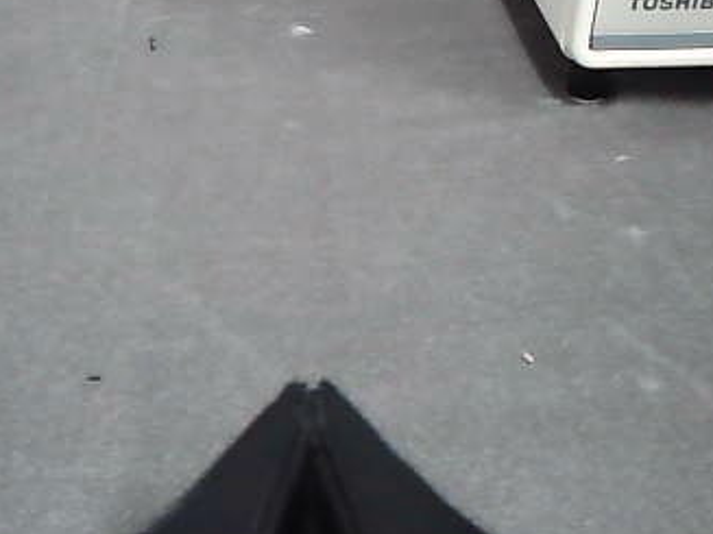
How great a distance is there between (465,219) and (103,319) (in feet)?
0.450

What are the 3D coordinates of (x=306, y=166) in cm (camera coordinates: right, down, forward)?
(-2.0, -4.0, 39.6)

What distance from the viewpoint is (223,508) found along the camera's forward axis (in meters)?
0.095

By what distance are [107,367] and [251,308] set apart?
51 millimetres

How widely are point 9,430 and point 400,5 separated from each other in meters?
0.336

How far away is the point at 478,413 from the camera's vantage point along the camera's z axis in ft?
0.951

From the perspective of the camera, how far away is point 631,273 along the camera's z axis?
1.136 ft

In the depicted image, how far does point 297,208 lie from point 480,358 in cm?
10.0

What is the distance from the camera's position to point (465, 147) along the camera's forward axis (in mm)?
411

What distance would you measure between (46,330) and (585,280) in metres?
0.179

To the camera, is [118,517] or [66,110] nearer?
[118,517]

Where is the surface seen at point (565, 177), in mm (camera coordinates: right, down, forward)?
(82, -35, 394)

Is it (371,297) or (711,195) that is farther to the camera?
(711,195)

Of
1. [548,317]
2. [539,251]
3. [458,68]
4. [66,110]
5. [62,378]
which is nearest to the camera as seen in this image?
[62,378]

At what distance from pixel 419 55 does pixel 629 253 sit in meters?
0.174

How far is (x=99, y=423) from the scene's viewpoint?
0.923 feet

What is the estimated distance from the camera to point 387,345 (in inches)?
12.28

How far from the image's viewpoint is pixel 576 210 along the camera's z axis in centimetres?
37.5

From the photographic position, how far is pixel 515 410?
29.1 cm

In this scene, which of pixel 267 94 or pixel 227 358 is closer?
pixel 227 358

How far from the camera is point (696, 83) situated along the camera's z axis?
0.460 meters

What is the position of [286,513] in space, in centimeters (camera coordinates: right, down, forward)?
(-0.7, 2.5, 10.1)

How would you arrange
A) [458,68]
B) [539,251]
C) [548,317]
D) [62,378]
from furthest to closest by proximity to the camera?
[458,68] → [539,251] → [548,317] → [62,378]
